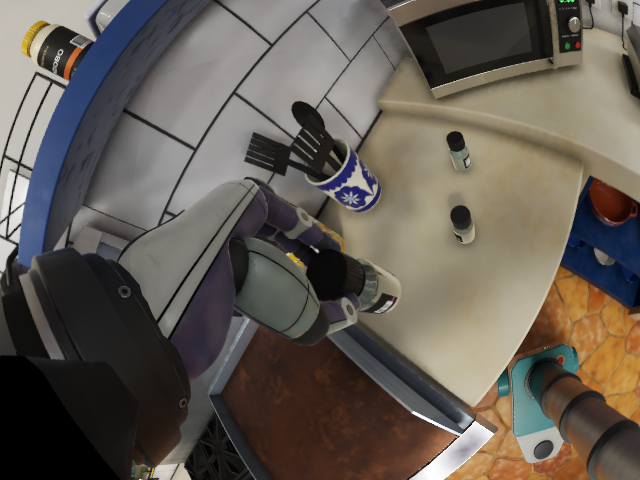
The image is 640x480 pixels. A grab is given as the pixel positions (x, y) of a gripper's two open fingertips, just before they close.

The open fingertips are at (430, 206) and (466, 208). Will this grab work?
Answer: No

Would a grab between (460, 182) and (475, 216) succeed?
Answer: No

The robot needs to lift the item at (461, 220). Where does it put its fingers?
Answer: [[447, 226], [476, 217]]

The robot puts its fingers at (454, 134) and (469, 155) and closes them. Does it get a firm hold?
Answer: Yes

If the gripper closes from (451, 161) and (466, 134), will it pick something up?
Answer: Yes

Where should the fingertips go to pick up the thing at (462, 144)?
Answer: [[445, 150], [469, 144]]

